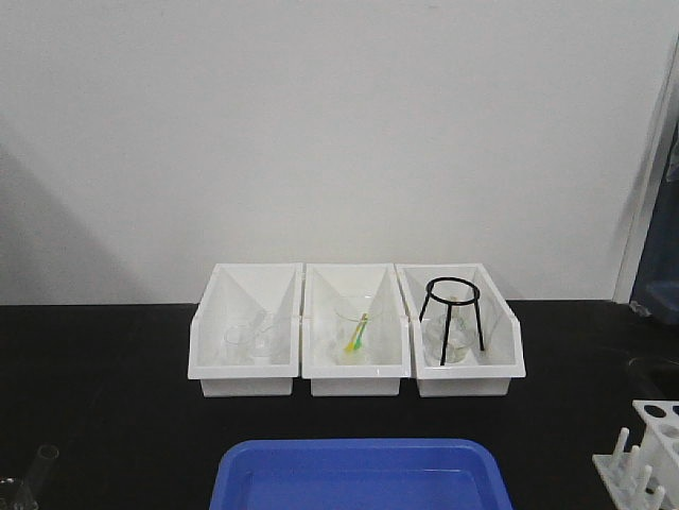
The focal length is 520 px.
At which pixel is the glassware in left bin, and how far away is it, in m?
(254, 343), 0.876 m
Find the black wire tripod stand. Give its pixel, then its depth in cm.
(429, 288), 92.1 cm
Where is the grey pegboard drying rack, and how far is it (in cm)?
(656, 292), 96.4 cm
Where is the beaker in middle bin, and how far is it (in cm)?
(355, 318), 93.8 cm
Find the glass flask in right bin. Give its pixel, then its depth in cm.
(458, 346), 86.3 cm
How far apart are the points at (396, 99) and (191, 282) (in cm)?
50.2
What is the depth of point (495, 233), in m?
0.966
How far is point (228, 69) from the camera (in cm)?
84.1
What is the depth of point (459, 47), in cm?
83.5
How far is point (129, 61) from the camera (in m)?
0.834
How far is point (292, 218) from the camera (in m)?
0.947
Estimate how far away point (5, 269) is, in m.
0.968
